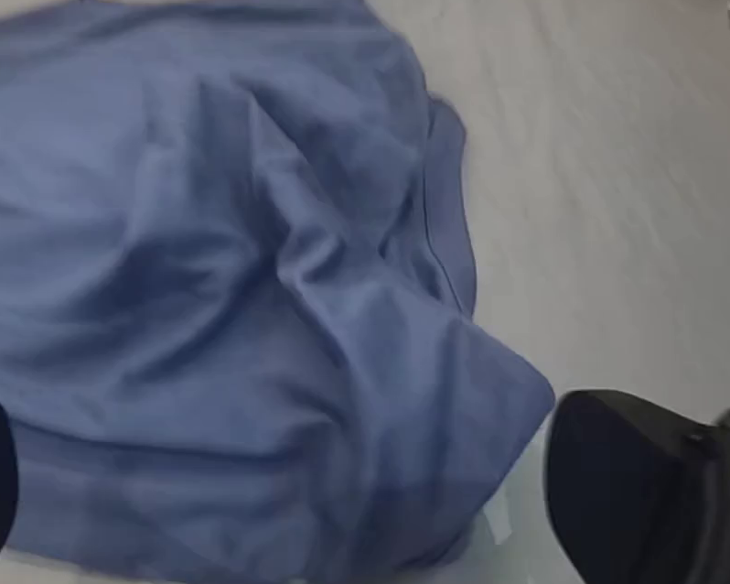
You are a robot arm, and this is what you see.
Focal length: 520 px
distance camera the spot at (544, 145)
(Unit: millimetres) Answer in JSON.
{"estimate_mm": 257}
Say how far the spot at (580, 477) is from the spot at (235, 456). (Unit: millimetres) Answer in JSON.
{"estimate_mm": 118}
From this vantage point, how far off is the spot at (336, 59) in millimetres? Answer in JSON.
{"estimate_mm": 294}
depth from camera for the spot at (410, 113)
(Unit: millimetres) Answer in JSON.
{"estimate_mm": 252}
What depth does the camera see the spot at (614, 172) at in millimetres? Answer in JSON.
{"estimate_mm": 246}
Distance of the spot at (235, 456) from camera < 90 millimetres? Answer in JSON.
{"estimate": false}
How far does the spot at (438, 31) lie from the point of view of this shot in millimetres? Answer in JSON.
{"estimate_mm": 329}
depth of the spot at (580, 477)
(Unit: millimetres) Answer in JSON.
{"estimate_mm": 113}
